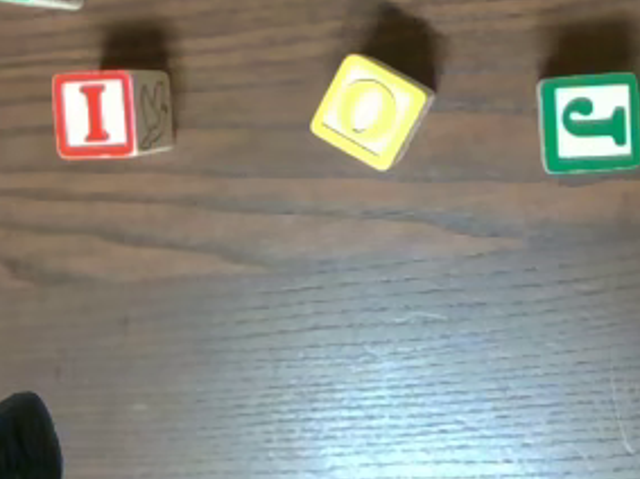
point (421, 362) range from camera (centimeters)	28.1
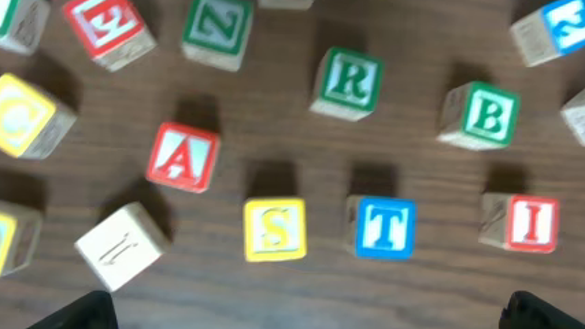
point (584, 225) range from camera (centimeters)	27.6
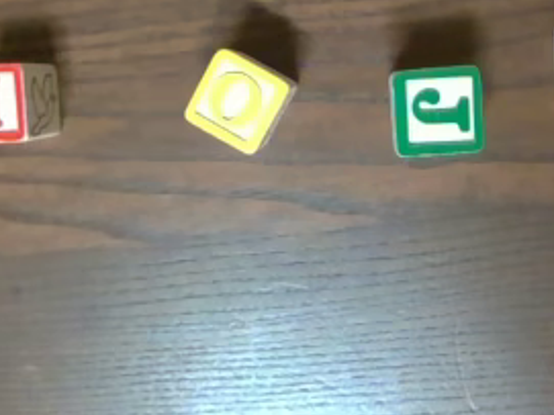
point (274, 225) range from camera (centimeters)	27.6
